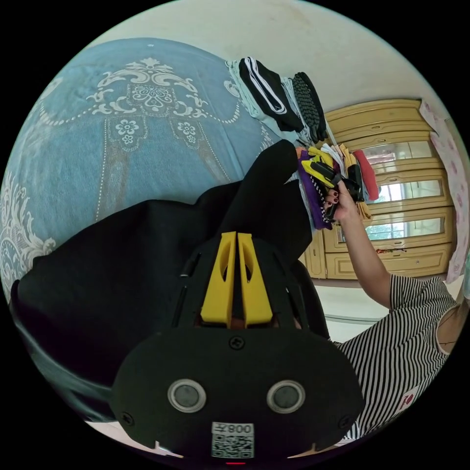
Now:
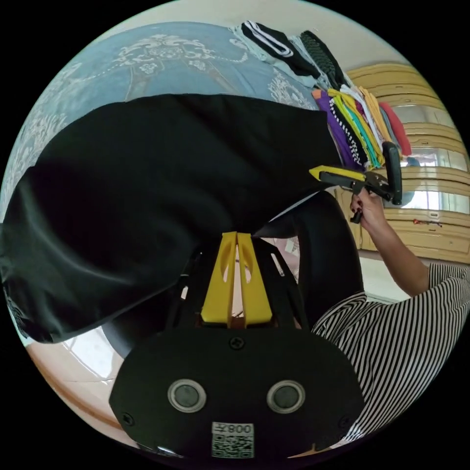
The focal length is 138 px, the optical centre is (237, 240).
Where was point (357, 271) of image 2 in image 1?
[322, 327]
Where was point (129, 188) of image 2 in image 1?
[140, 332]
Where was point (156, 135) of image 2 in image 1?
[153, 275]
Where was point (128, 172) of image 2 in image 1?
[134, 318]
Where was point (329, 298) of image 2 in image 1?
hidden
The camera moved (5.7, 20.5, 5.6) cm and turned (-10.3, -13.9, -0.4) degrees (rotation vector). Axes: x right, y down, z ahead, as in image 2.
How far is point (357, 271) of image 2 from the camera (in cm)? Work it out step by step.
Same point in image 1: (322, 327)
Lens distortion: too large to triangulate
Estimated depth: about 39.1 cm
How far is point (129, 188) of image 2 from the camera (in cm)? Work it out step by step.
Same point in image 1: (140, 332)
Lens distortion: too large to triangulate
Estimated depth: about 17.3 cm
